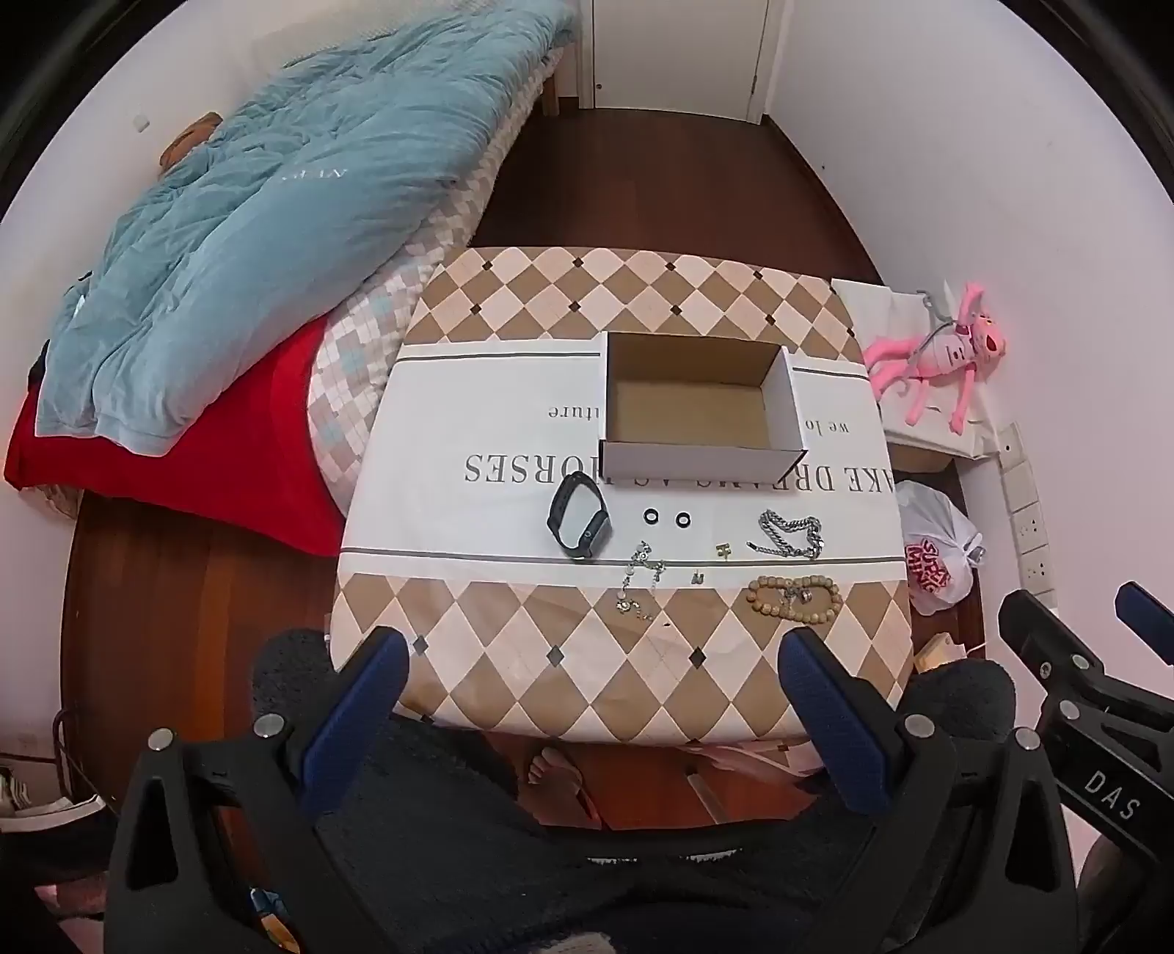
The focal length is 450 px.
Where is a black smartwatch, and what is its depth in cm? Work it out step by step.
Pixel: (580, 551)
Endpoints: (560, 546), (597, 485)
Size in the image = √((597 − 560)² + (546 − 485)²) = 71 px
Actual size ≈ 6.5 cm
Depth = focal length × actual size ÷ size in the image = 450 × 6.5 ÷ 71 = 41.2 cm
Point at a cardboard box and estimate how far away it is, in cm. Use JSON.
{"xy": [690, 409], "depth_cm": 44.2}
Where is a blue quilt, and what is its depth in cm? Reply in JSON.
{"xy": [315, 180], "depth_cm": 37.8}
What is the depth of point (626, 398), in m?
0.45
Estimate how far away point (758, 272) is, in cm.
52.6
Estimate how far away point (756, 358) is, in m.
0.41
